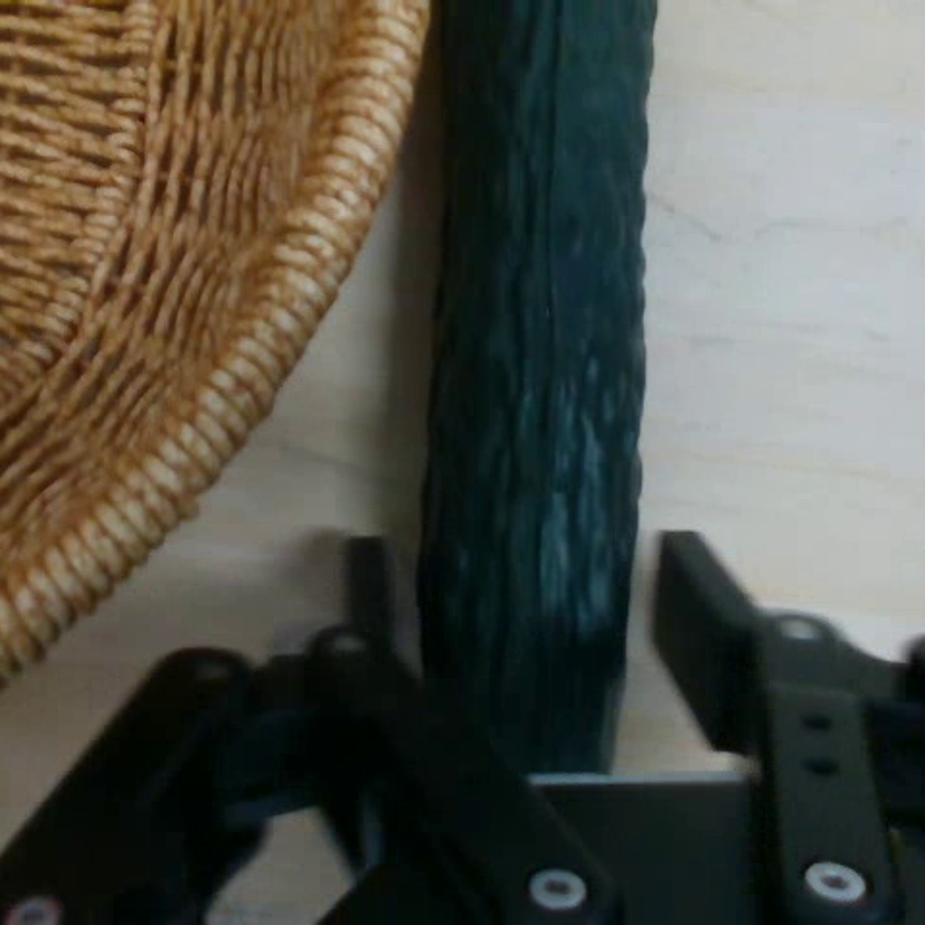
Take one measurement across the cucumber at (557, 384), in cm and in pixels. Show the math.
Actual size: about 3.4 cm
Edges: (432, 380), (644, 388)
Size in pixels = sqrt((644 - 432)^2 + (388 - 380)^2) = 212 px
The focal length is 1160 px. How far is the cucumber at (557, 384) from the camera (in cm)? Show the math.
Distance from the camera = focal length * actual size / size in pixels = 1160 * 3.4 / 212 = 18.6 cm
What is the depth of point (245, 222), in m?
0.200
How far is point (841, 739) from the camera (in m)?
0.114
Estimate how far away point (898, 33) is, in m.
0.236
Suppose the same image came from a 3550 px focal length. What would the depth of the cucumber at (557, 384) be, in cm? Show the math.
Distance from the camera = focal length * actual size / size in pixels = 3550 * 3.4 / 212 = 56.9 cm
